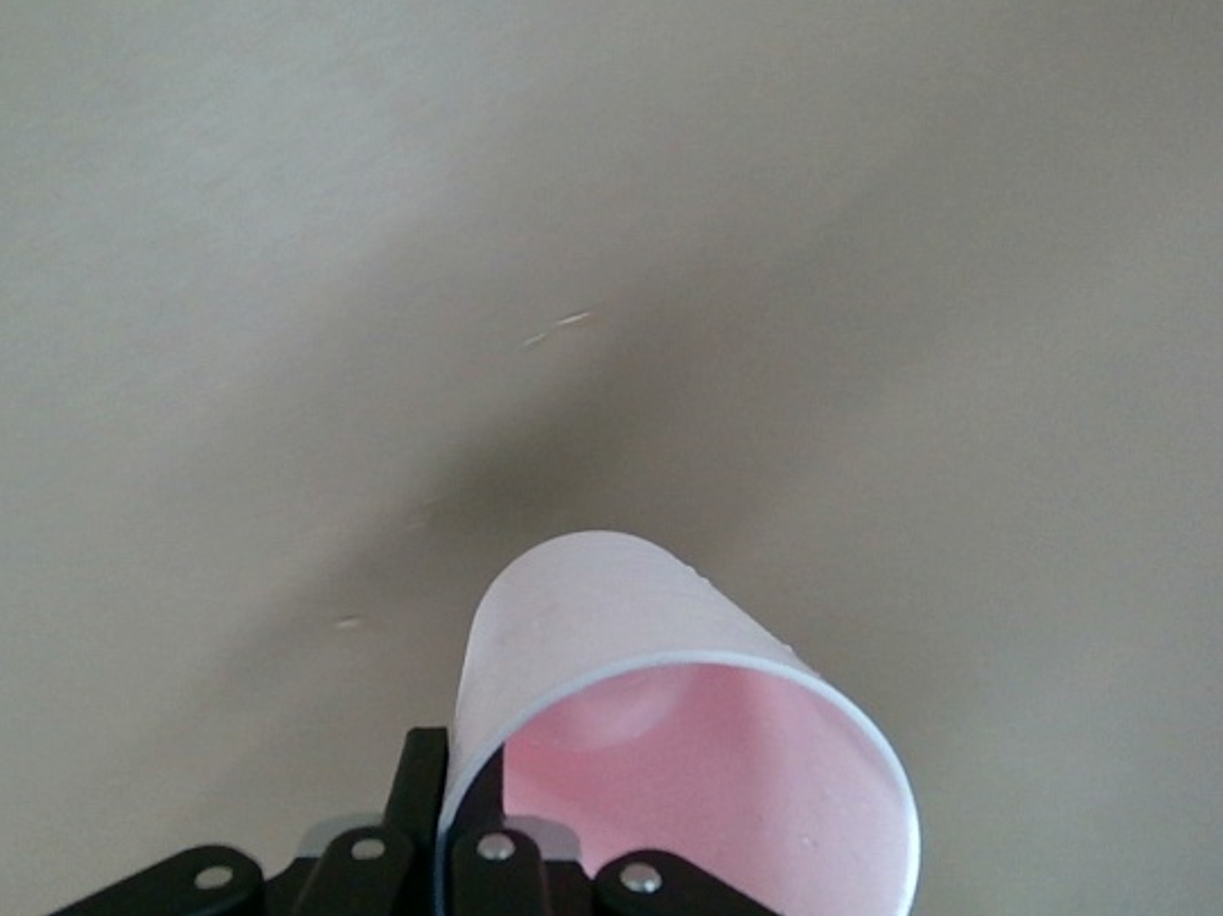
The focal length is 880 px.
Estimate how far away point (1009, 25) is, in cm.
28.4
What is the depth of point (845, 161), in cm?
28.8
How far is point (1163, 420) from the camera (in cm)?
32.8
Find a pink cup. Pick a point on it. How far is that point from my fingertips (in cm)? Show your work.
Where the fingertips would meet: at (453, 782), depth ≈ 16.4 cm
Pink cup: at (660, 725), depth ≈ 21.0 cm
Forward = object depth - fingertip depth = 21.0 - 16.4 = 4.6 cm
Right of the fingertips ≈ 4.7 cm
Down from the fingertips ≈ 0.4 cm
Distance = √(forward² + right² + down²) = √(4.6² + 4.7² + 0.4²) = 6.6 cm
